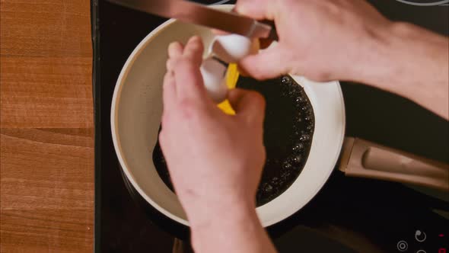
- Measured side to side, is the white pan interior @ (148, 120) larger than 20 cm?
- Yep
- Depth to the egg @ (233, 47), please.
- 66.8 cm
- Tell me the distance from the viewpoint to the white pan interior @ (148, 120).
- 78.2 cm
